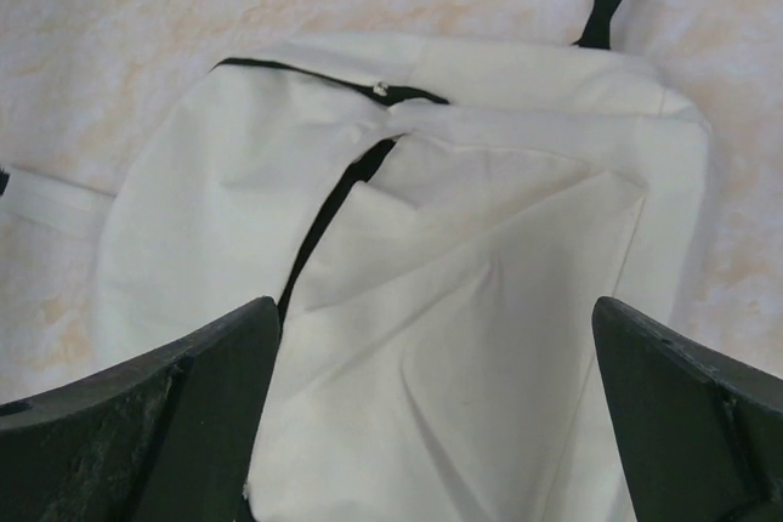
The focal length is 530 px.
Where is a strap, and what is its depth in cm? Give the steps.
Pixel: (35, 197)
Edges: (34, 221), (47, 177)
Size in the image = √((47 - 34)² + (221 - 177)²) = 46 px
Real size ≈ 4.8 cm
Depth = focal length · real size / size in the image = 530 · 4.8 / 46 = 55.3 cm
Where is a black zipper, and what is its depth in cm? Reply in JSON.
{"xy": [386, 94], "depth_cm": 35.2}
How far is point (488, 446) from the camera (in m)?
0.247
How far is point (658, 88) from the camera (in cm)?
27.6
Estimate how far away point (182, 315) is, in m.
0.337
